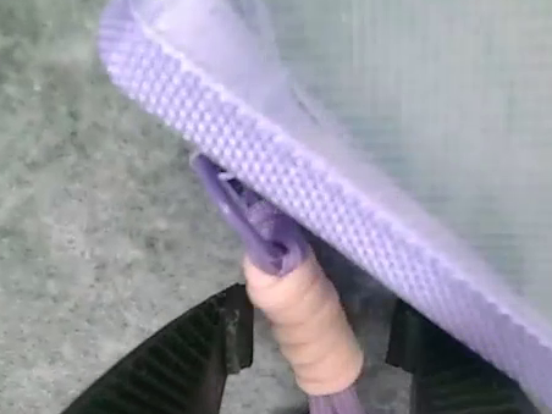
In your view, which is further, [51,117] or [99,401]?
[51,117]

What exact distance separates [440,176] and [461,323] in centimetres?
2.8

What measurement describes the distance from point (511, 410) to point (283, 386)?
0.200ft

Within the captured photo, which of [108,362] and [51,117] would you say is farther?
[108,362]

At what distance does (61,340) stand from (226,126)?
0.09 metres

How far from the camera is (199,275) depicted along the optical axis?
121 mm

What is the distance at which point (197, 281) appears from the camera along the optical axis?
0.400ft

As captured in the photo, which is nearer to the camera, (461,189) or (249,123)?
(249,123)

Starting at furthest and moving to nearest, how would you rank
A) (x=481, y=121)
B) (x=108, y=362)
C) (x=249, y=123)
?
(x=108, y=362) → (x=481, y=121) → (x=249, y=123)

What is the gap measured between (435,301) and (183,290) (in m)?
0.06

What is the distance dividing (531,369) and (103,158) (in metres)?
0.09

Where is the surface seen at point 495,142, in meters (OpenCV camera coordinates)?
(0.039, -0.012, 0.097)

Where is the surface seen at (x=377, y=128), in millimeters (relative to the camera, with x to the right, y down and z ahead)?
(18, -14, 99)

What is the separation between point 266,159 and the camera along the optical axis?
2.99 inches

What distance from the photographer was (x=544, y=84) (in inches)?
3.61

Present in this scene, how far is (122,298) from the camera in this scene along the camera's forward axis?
128 millimetres

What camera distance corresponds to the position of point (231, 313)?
113 millimetres

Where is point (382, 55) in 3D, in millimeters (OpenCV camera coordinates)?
(18, -26, 93)

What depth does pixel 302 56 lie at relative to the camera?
95 millimetres

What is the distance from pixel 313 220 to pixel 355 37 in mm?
34

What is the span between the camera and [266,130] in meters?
0.07

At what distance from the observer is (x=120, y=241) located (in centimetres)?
12.0

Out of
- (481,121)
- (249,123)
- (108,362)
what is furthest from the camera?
(108,362)
